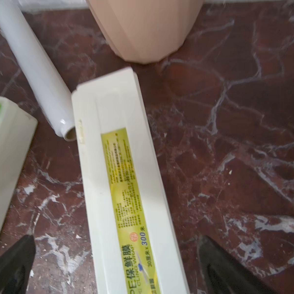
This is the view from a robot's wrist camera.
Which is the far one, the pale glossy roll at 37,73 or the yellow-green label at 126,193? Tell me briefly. The pale glossy roll.
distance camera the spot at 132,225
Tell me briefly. Close to 165 millimetres.
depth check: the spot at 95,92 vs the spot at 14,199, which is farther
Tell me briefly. I think the spot at 14,199.
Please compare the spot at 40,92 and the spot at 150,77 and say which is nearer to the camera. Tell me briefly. Closer: the spot at 40,92
